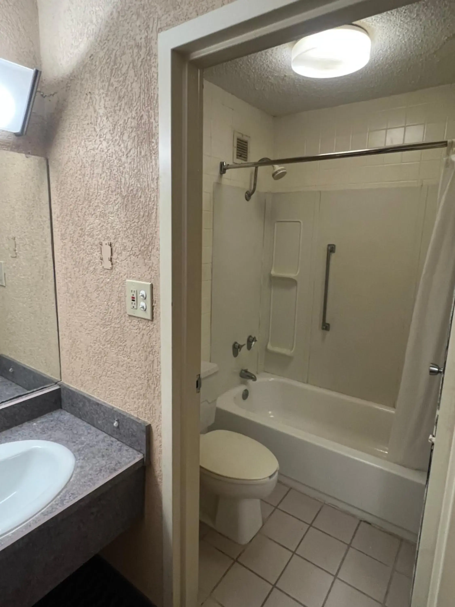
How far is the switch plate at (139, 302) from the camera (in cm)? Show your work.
Opposite edges: (139, 281), (139, 318)
True size ≈ 11.9 cm
Apparent size = 318 - 281 = 37 px
Focal length ≈ 360 px
Distance = focal length * true size / apparent size = 360 * 11.9 / 37 = 115.8 cm
